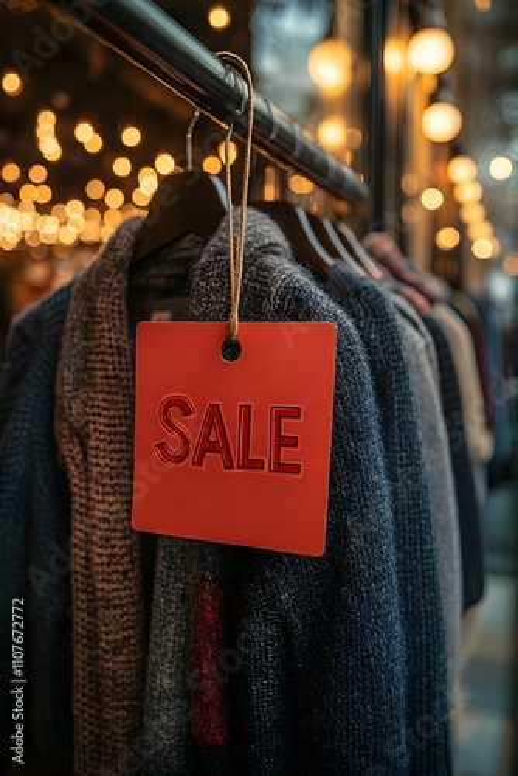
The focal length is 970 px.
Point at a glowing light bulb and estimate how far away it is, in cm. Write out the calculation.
Location: (331, 65)
Edge pixels: (329, 38), (332, 95)
Apparent size = √((332 - 329)² + (95 - 38)²) = 57 px
True size ≈ 10.0 cm
Depth = focal length · true size / apparent size = 970 · 10.0 / 57 = 170.2 cm
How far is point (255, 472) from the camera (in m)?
0.648
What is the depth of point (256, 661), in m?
0.663
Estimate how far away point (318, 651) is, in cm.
67.6
